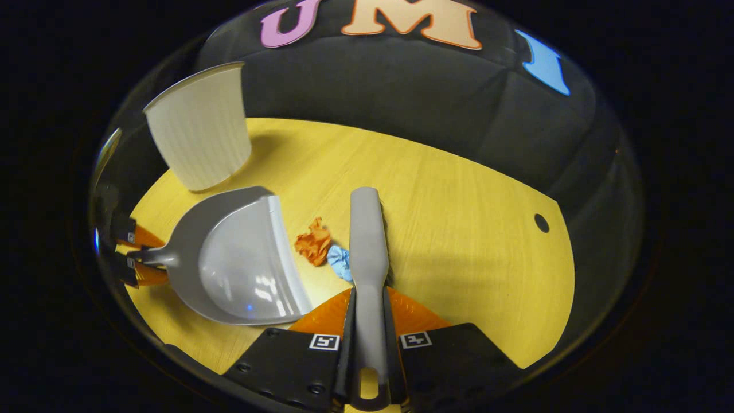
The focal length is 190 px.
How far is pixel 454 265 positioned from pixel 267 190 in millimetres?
298

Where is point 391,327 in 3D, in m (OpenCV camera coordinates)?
(0.013, 0.070, 0.078)

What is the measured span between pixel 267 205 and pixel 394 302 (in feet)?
0.751

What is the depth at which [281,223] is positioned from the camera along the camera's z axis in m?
0.228

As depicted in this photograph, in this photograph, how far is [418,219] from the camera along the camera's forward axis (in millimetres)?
251

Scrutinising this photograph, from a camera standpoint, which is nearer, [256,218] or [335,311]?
[335,311]

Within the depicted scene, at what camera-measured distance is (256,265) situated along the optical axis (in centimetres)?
18.9

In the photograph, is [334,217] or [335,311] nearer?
[335,311]

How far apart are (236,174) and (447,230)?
15.31 inches

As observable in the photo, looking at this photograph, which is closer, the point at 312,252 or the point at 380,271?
the point at 380,271

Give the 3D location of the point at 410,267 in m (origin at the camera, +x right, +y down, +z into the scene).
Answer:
(0.051, 0.076, 0.206)

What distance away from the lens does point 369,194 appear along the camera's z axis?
202mm

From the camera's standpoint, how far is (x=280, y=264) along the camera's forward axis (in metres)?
0.195

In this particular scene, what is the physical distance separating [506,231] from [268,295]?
367 mm

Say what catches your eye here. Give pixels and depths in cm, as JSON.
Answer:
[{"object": "yellow wood-grain desktop", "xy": [459, 229], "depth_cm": 24.4}]

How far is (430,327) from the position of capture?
7.5cm

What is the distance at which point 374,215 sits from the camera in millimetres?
180

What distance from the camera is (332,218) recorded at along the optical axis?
24.0cm
